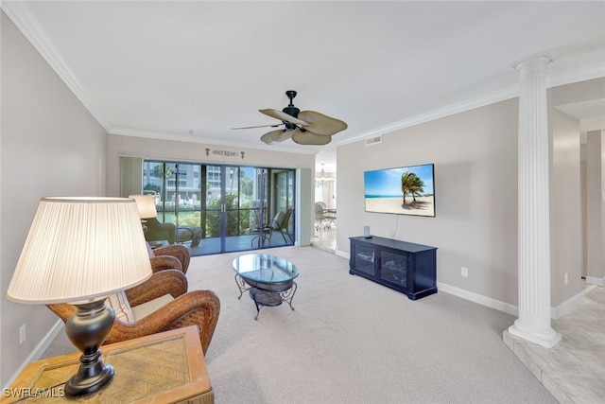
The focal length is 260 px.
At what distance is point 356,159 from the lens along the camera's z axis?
5.12 metres

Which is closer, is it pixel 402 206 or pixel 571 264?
pixel 571 264

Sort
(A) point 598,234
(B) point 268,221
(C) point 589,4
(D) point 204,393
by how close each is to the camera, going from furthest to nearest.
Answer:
1. (B) point 268,221
2. (A) point 598,234
3. (C) point 589,4
4. (D) point 204,393

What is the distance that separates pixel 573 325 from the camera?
253 centimetres

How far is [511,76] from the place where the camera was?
2646 millimetres

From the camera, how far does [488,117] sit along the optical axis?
3139 millimetres

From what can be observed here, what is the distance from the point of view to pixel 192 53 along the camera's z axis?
7.47 ft

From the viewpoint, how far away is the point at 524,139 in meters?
2.31

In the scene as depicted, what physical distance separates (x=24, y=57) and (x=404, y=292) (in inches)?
170

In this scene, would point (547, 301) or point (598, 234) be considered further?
point (598, 234)

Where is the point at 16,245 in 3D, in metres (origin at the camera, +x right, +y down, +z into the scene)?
(-2.05, 0.31, 1.85)

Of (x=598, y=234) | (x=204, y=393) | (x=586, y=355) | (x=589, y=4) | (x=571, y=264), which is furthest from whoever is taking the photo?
(x=598, y=234)

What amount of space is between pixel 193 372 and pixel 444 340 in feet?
7.44

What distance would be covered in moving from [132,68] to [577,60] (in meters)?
4.17

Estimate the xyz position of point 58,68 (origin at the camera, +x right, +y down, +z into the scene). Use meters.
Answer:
(-2.26, -1.23, 2.39)

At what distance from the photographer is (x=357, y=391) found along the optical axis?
5.89ft

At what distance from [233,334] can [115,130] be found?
14.1ft

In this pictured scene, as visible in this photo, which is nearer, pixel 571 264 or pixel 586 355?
pixel 586 355

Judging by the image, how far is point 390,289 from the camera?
3619 mm

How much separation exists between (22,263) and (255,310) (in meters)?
2.42

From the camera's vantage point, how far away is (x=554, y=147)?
8.84ft

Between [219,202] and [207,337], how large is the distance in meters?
4.26

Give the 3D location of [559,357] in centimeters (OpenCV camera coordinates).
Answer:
(203, 122, 204)
